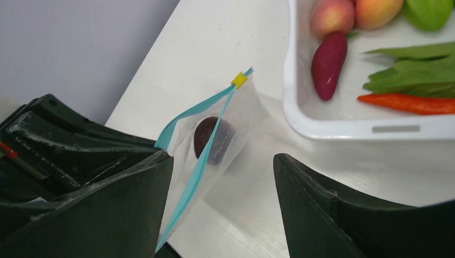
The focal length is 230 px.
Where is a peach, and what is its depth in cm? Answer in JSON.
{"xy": [381, 13], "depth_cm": 34.9}
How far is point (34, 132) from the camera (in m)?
0.182
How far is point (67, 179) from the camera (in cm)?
20.3
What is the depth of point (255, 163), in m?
0.423
